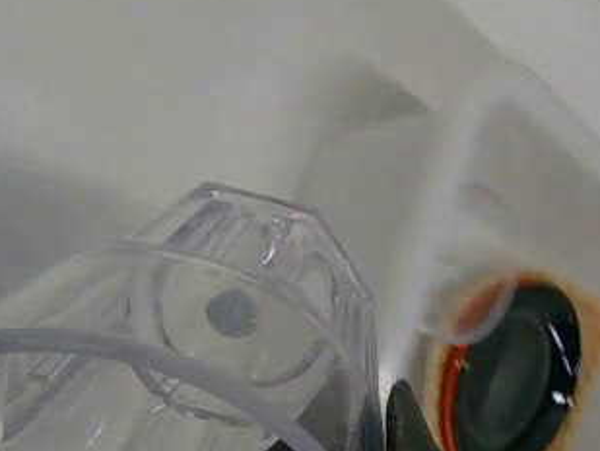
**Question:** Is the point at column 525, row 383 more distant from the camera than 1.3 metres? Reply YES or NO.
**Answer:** NO

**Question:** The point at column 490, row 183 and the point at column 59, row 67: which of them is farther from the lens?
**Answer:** point at column 490, row 183

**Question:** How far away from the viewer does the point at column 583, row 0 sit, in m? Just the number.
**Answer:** 0.606

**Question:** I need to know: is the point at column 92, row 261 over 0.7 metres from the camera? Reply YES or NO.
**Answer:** NO

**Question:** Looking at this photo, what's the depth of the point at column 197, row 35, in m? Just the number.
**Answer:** 0.384

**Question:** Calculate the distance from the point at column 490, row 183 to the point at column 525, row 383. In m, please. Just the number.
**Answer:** 0.168

